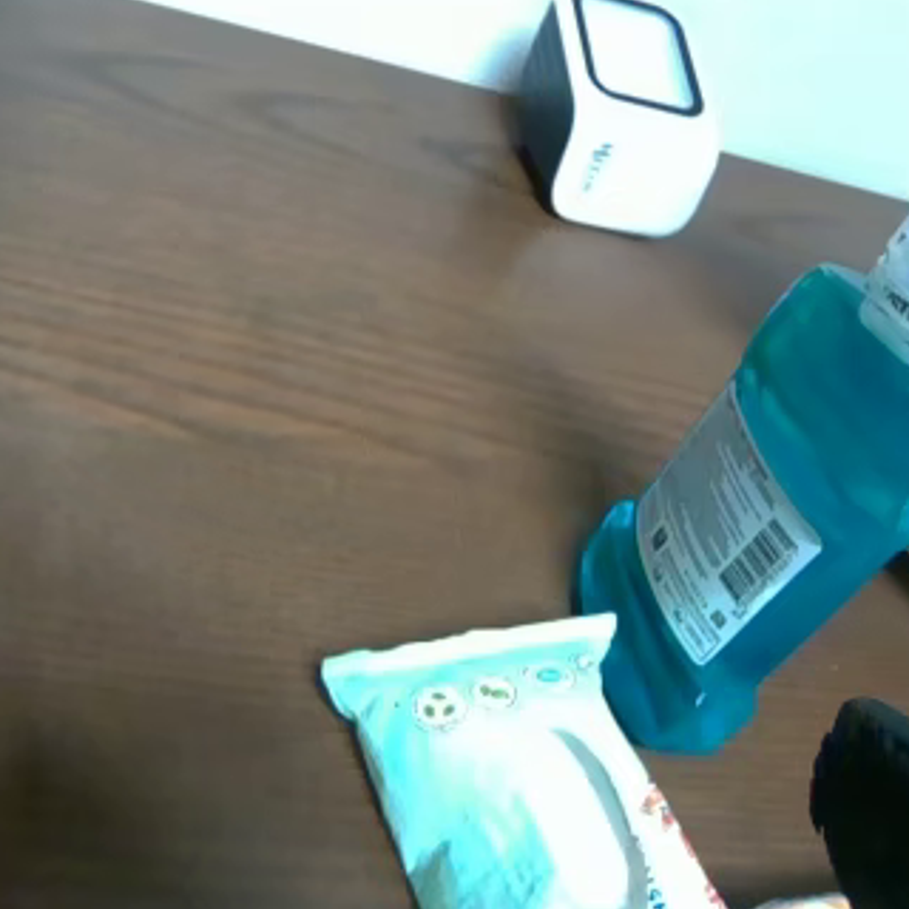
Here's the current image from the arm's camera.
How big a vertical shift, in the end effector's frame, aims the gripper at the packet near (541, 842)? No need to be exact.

Down 101 mm

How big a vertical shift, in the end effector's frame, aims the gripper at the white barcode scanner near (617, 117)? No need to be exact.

Up 10 mm

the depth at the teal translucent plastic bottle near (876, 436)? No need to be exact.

Approximately 205 mm

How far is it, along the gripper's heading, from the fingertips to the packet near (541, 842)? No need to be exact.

Approximately 73 mm

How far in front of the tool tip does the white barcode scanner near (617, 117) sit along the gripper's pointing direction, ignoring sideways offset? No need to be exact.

Approximately 408 mm

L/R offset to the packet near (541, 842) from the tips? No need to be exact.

Right 39 mm

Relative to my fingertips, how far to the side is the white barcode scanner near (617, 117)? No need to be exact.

Right 123 mm

